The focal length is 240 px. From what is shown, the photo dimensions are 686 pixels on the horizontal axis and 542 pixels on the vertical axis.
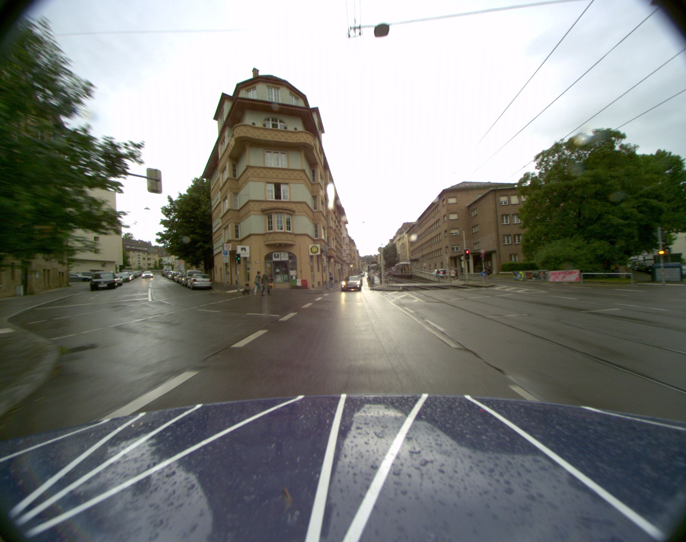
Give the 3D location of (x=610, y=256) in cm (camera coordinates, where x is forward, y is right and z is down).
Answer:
(2183, 2416, -151)

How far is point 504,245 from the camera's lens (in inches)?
1583

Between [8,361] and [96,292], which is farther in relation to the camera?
[96,292]

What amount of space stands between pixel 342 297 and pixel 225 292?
9.81 meters

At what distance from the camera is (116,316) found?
1018 centimetres

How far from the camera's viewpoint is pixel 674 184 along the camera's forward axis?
3627 centimetres

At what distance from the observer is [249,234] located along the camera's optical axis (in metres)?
22.6

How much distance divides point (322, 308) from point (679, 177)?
60.4m

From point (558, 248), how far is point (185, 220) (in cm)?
4503

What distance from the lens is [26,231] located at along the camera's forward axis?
4948 mm

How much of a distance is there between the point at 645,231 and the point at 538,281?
12.3m

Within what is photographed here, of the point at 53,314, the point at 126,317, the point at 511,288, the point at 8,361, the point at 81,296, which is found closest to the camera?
the point at 8,361

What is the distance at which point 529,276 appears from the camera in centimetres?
2254

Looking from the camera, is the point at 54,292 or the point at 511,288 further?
the point at 54,292

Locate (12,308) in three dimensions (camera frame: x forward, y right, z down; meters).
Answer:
(12.34, -17.02, 1.78)

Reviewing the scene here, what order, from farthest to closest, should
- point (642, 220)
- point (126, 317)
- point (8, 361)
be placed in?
point (642, 220) → point (126, 317) → point (8, 361)

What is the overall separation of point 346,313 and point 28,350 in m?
8.52

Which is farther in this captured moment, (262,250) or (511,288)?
(262,250)

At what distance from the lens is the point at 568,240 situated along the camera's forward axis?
23.3m

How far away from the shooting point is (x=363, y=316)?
893 centimetres

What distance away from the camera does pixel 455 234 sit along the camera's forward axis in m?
49.6

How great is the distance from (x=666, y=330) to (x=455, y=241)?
1865 inches

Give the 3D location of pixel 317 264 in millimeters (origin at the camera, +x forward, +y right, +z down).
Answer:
(28197, -3112, -1057)
